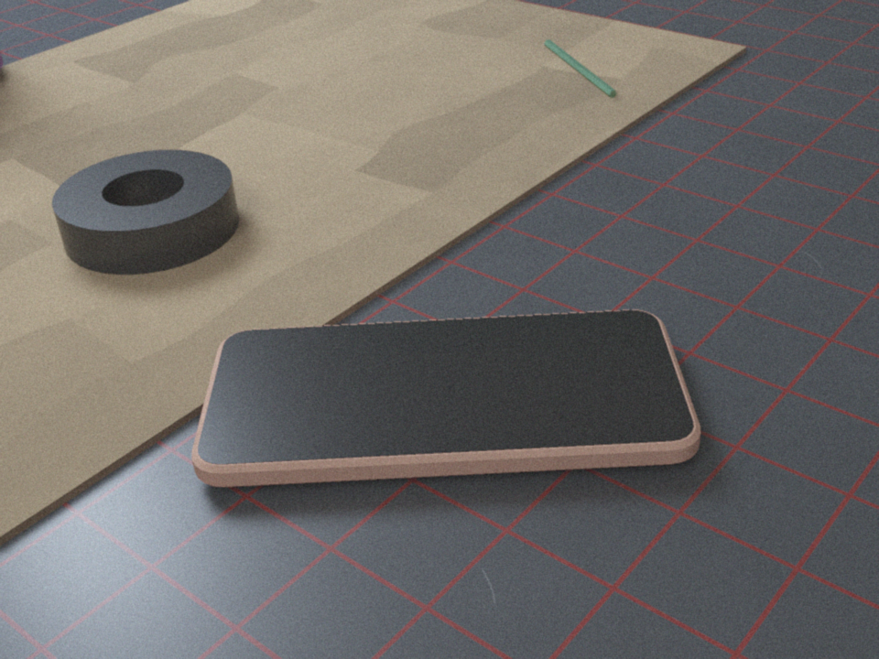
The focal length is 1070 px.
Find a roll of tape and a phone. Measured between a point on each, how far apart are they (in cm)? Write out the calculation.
Roll of tape: at (150, 227), depth ≈ 39.2 cm
Phone: at (444, 399), depth ≈ 31.7 cm
Difference in the image plane ≈ 12.2 cm
Depth difference = 39.2 - 31.7 = 7.5 cm
Straight-line distance = √(difference in the image plane² + depth difference²) = √(12.2² + 7.5²) = 14.3 cm
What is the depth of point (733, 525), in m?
0.285
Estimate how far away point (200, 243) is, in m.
0.406
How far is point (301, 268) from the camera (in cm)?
40.0
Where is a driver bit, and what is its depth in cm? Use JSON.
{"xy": [580, 69], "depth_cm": 54.3}
